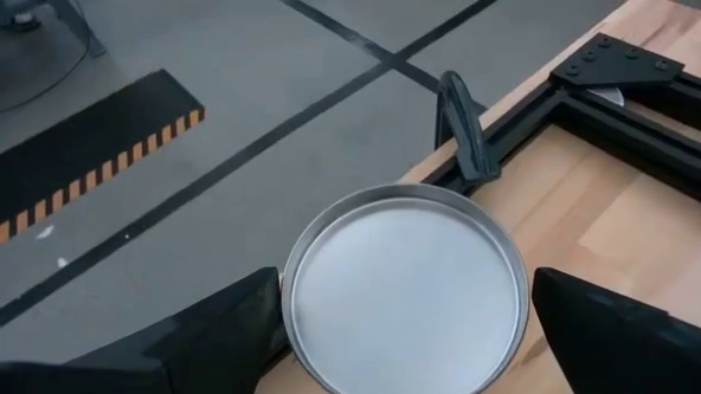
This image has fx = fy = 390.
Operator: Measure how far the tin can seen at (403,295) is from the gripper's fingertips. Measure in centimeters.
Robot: 0.5cm.
